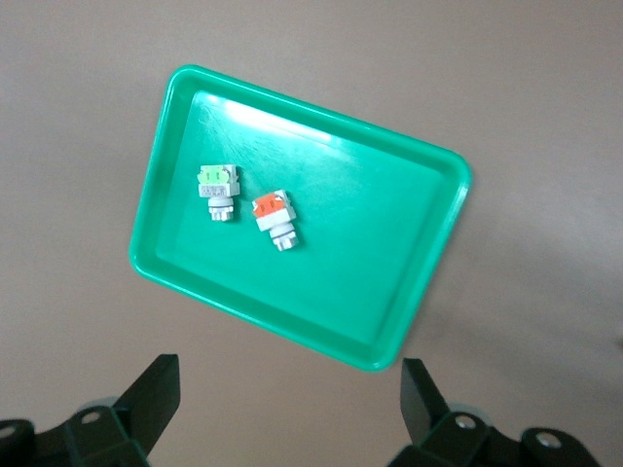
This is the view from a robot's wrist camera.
Q: What is the current distance between the fingertips and the green tray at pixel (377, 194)? No need to be exact.
A: The fingertips are 278 millimetres from the green tray.
